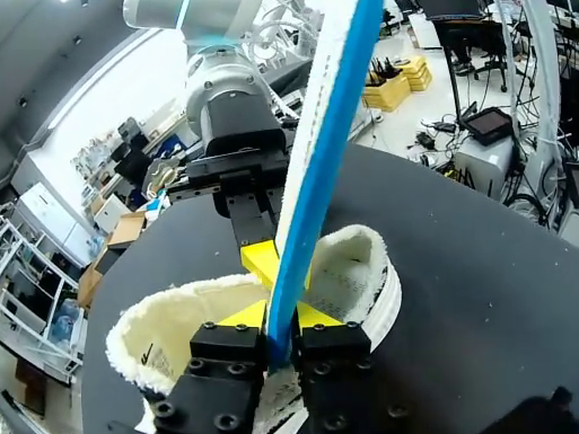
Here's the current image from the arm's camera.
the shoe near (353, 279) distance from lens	17.9 centimetres
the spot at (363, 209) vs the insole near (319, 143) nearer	The insole near (319, 143)
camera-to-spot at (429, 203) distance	19.8 centimetres
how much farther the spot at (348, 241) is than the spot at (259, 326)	8.2 centimetres
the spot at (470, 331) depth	11.1 centimetres
